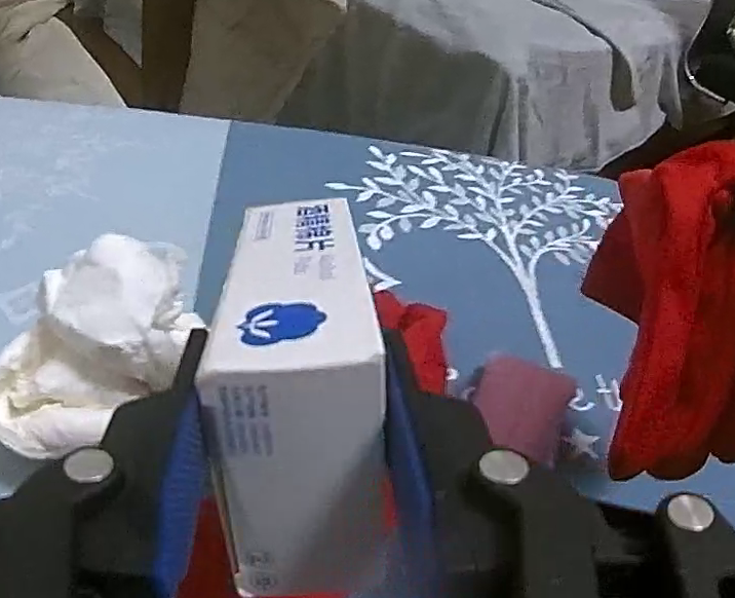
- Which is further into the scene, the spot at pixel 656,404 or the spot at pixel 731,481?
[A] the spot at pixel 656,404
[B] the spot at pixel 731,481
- [B] the spot at pixel 731,481
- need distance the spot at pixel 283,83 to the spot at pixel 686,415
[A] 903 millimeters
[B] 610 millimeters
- [B] 610 millimeters
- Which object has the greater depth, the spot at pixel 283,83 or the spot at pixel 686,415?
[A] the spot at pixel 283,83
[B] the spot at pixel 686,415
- [A] the spot at pixel 283,83
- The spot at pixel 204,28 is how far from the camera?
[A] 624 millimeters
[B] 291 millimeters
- [A] 624 millimeters
